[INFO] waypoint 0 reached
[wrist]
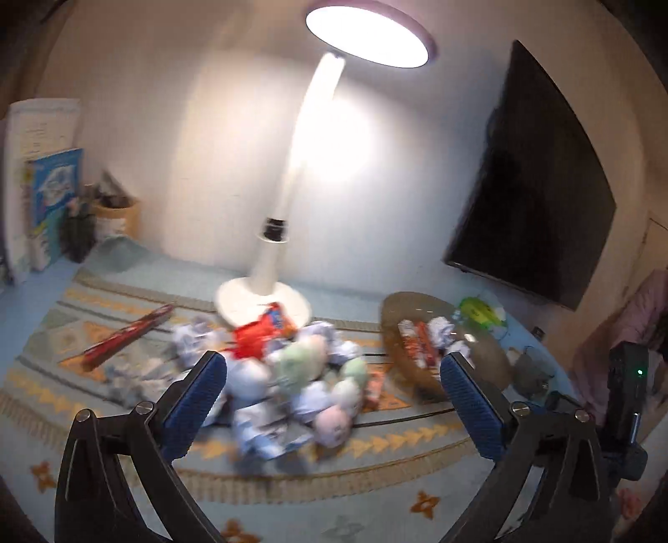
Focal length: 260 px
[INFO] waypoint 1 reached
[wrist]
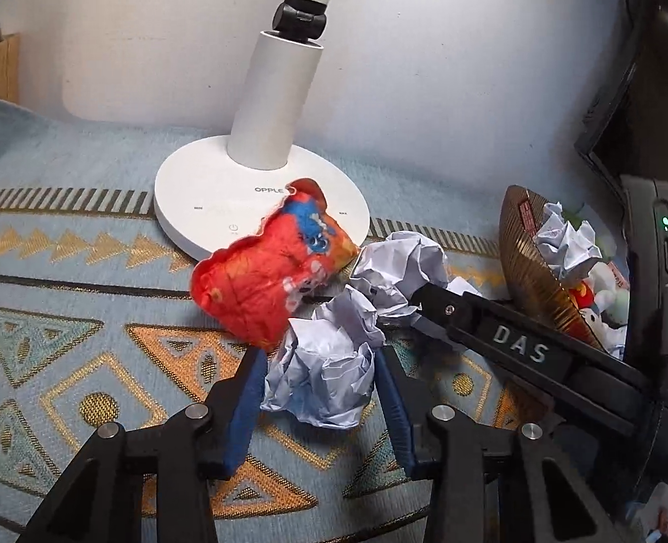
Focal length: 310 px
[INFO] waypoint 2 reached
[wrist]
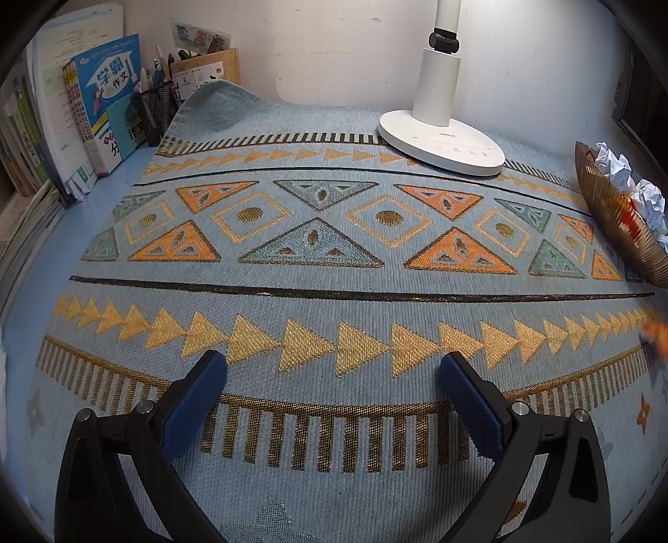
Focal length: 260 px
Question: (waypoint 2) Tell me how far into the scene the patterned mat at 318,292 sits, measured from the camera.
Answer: about 5.5 in

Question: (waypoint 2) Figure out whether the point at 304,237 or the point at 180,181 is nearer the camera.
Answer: the point at 304,237

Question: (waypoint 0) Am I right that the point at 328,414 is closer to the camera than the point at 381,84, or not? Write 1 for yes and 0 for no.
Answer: 1

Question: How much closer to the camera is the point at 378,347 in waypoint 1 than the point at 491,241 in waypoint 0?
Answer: 13.4 in

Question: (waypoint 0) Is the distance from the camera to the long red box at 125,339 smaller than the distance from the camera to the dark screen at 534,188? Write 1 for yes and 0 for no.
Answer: 1

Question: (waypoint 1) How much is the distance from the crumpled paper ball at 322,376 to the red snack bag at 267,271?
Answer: about 2.1 in

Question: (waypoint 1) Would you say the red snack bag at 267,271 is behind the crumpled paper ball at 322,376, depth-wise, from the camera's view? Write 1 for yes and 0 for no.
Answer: 1

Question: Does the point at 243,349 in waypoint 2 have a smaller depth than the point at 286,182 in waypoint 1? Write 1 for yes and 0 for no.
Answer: 1

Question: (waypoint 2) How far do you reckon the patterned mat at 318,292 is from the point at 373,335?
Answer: about 1.5 in

